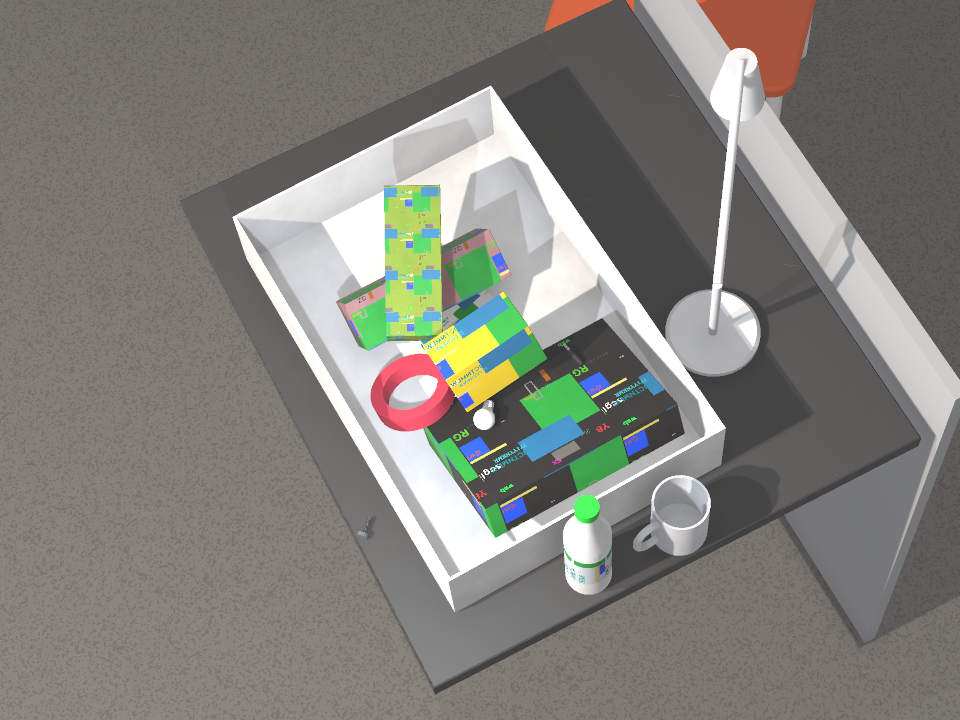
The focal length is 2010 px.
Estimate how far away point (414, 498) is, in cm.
264.1
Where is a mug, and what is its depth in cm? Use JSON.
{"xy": [677, 517], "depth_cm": 260.8}
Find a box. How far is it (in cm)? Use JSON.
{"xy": [485, 351], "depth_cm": 252.5}
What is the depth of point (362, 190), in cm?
281.6
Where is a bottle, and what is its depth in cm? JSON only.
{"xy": [587, 548], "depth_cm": 243.7}
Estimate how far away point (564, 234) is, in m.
2.79
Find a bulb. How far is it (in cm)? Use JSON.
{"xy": [485, 416], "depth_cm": 256.9}
